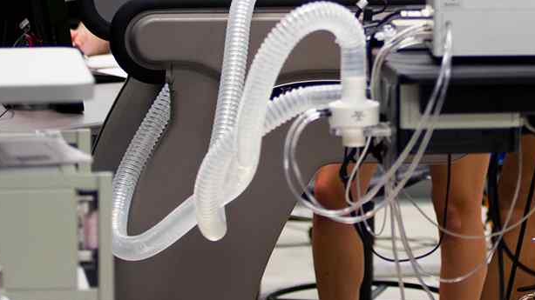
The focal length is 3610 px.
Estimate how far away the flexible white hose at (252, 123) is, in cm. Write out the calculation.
Edges: (334, 3), (214, 241)
Actual size ≈ 39.5 cm
Size in the image = √((334 − 214)² + (241 − 3)²) = 267 px
Depth = focal length × actual size ÷ size in the image = 3610 × 39.5 ÷ 267 = 534.1 cm
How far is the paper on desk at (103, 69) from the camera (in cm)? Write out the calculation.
Edges: (84, 58), (127, 77)
Actual size ≈ 8.4 cm
Size in the image = √((127 − 84)² + (77 − 58)²) = 47 px
Depth = focal length × actual size ÷ size in the image = 3610 × 8.4 ÷ 47 = 645.2 cm
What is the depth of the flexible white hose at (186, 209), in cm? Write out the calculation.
Edges: (129, 261), (325, 84)
Actual size ≈ 40.9 cm
Size in the image = √((325 − 129)² + (261 − 84)²) = 264 px
Depth = focal length × actual size ÷ size in the image = 3610 × 40.9 ÷ 264 = 559.3 cm
